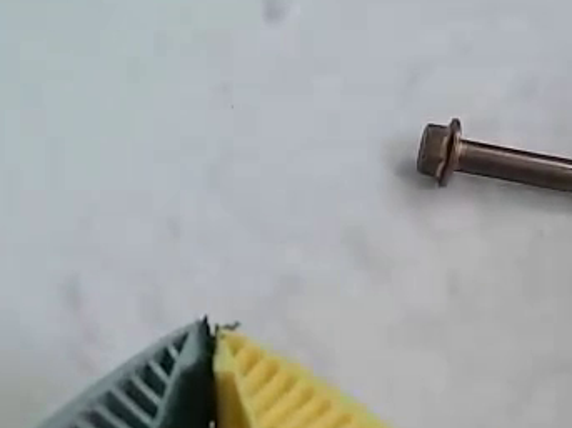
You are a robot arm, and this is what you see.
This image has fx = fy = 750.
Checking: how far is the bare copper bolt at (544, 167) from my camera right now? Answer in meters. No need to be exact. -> Approximately 0.22m
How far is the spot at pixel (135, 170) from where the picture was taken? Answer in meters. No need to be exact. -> Approximately 0.23m
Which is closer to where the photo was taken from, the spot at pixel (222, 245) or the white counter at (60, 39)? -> The spot at pixel (222, 245)
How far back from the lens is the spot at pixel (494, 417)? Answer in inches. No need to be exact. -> Approximately 7in
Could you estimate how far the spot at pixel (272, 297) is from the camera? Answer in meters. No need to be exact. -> Approximately 0.21m
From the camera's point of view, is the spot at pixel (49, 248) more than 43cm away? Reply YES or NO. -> NO
